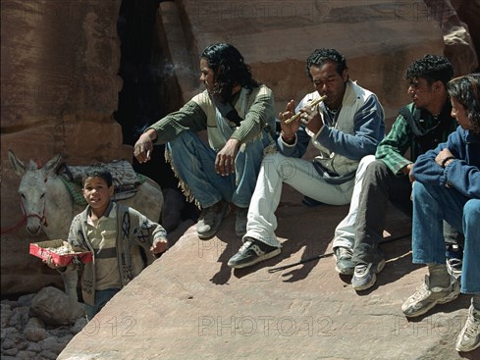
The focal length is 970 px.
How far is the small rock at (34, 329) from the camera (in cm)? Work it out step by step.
Edges: (29, 318), (42, 340)
Real size ~ 22.6 cm
Size in pixels = sqrt((42 - 29)**2 + (340 - 318)**2) = 26 px
Distance = focal length * real size / size in pixels = 970 * 22.6 / 26 = 843.2 cm
